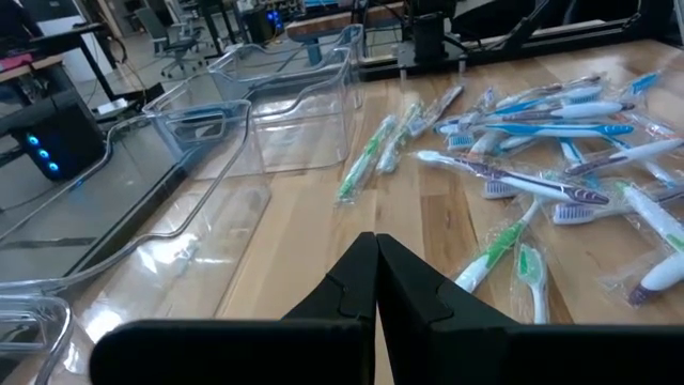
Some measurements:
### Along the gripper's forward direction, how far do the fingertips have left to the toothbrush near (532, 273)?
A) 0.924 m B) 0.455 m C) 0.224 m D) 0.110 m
D) 0.110 m

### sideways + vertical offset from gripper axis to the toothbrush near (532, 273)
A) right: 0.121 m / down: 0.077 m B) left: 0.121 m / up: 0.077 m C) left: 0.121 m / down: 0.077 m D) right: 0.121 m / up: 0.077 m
A) right: 0.121 m / down: 0.077 m

